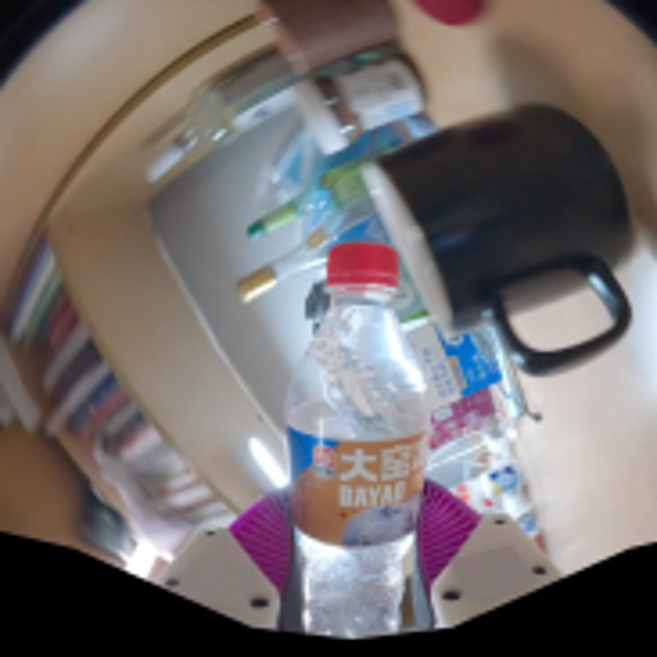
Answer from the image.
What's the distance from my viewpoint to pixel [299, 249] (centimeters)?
36.8 centimeters
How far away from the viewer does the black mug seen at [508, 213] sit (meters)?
0.087 meters
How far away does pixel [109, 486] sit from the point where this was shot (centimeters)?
49.9 centimeters
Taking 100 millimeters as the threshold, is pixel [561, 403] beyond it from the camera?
Yes
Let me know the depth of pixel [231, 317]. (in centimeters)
71.6 centimeters
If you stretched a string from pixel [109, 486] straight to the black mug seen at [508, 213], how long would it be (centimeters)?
79.1 centimeters
